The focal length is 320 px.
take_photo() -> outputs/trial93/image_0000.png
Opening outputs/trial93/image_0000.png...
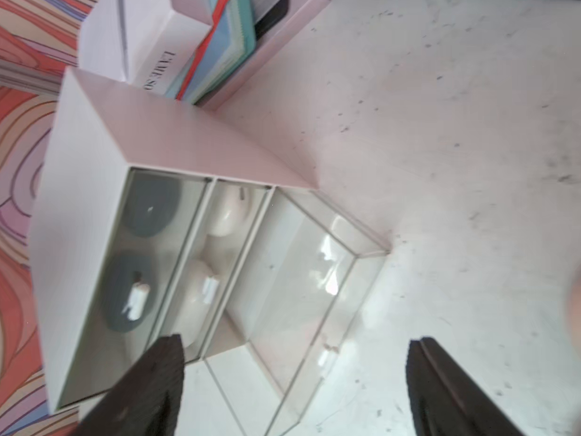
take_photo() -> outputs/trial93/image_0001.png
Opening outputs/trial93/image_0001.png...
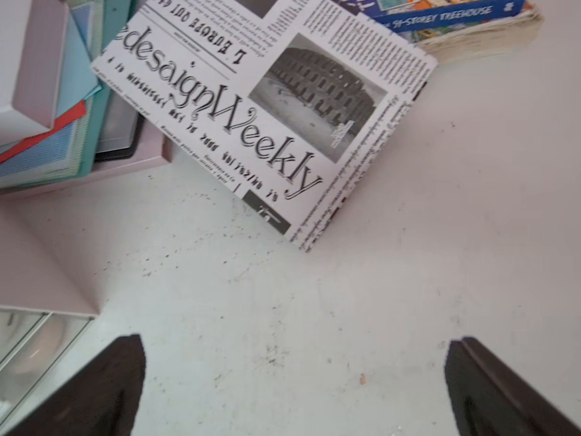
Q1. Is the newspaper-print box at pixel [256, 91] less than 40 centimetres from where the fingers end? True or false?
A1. True

